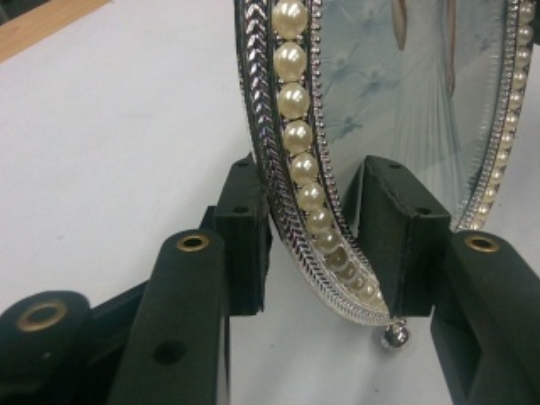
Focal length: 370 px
camera proximity the surface at <232, 24> vs the surface at <525, 34>: The surface at <525, 34>.
the surface at <515, 345> distance from lens: 51 mm.
the surface at <97, 24> observed depth: 355 mm.
camera-to-surface at <242, 220> distance: 79 mm.
estimated 3D distance, the surface at <97, 24> to the surface at <525, 34>: 357 mm.
direct distance the surface at <242, 220>–the surface at <32, 118>: 249 mm.
